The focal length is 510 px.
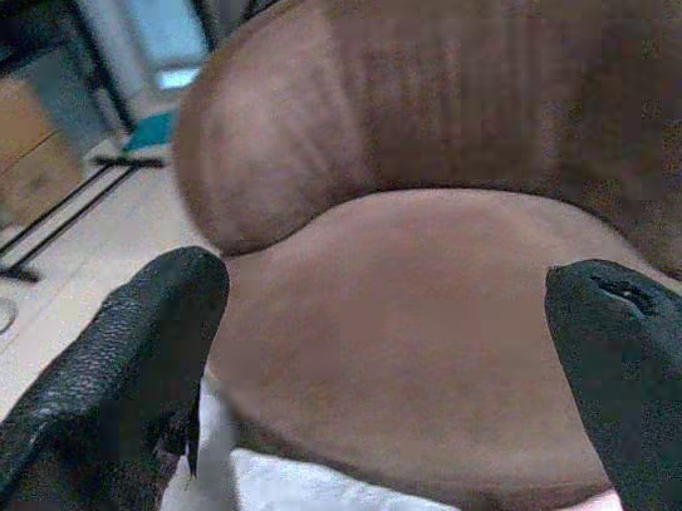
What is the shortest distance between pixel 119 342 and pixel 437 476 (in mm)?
551

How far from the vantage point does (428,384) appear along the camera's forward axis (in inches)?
23.30

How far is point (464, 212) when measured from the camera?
0.831 meters

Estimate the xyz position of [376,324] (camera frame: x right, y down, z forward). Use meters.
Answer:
(0.044, 0.088, 0.656)

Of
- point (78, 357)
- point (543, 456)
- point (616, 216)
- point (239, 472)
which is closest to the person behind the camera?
point (78, 357)

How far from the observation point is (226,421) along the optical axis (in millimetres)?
681

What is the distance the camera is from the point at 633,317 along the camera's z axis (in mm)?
76

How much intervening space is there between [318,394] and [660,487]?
0.575m

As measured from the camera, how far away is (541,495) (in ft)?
1.747

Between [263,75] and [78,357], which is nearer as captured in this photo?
[78,357]

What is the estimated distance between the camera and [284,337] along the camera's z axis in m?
0.686

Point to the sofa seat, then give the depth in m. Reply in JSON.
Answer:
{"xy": [440, 304], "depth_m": 0.662}

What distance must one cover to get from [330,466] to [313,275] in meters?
0.268

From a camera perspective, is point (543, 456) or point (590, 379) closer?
point (590, 379)

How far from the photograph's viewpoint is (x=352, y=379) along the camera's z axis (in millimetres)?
619

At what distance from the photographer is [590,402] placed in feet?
0.285

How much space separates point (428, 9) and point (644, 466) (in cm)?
84.8

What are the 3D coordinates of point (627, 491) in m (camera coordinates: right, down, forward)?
(0.043, 0.036, 0.078)
